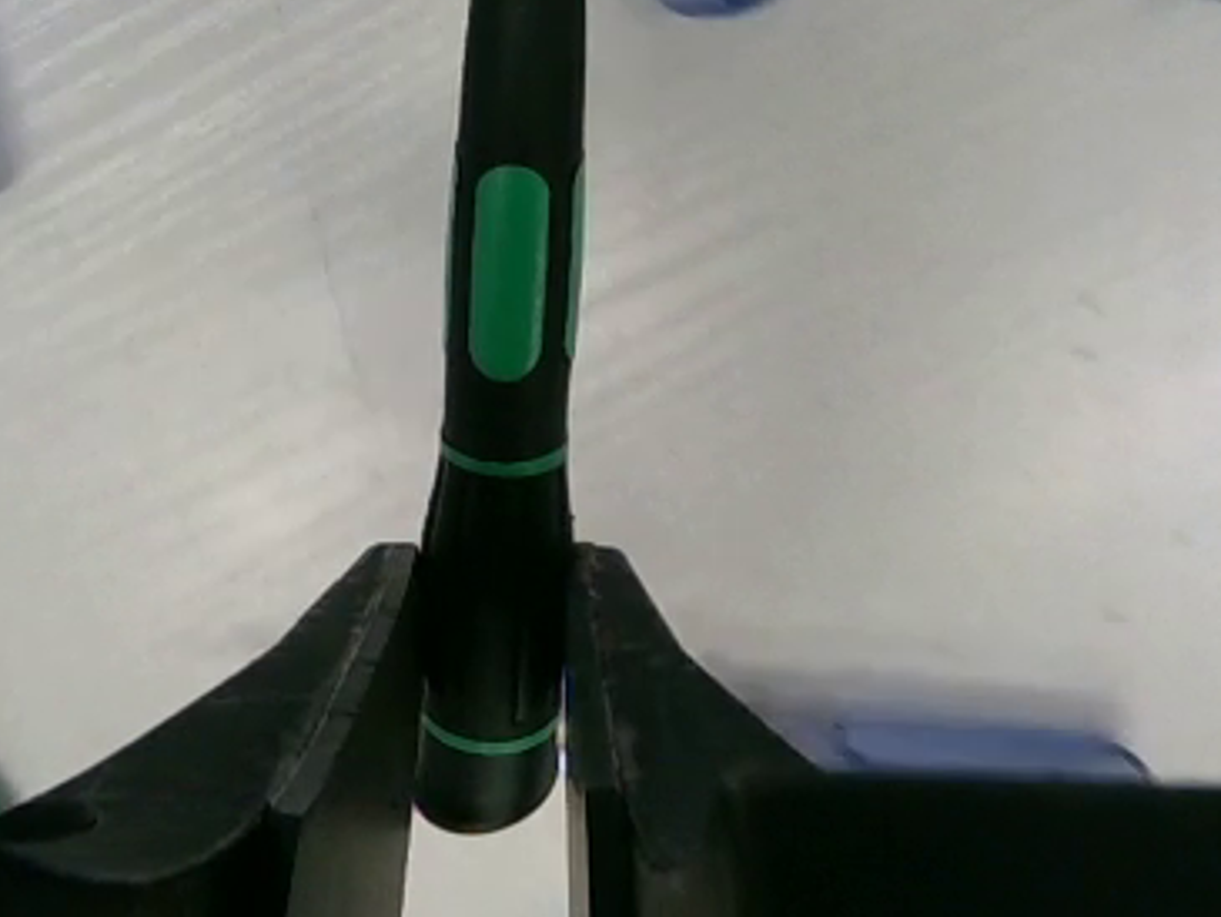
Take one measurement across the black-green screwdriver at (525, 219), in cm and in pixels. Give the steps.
Actual size ≈ 1.2 cm
Opposite edges: (454, 215), (584, 223)
Size in pixels = √((584 - 454)² + (223 - 215)²) = 130 px
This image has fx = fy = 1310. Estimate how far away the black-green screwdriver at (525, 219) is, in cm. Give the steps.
Depth = focal length × actual size / size in pixels = 1310 × 1.2 / 130 = 12.1 cm
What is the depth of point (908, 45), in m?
0.169
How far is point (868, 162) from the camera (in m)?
0.177
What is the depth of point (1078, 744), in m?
0.226
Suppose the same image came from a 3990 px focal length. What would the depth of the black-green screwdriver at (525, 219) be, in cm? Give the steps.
Depth = focal length × actual size / size in pixels = 3990 × 1.2 / 130 = 36.8 cm
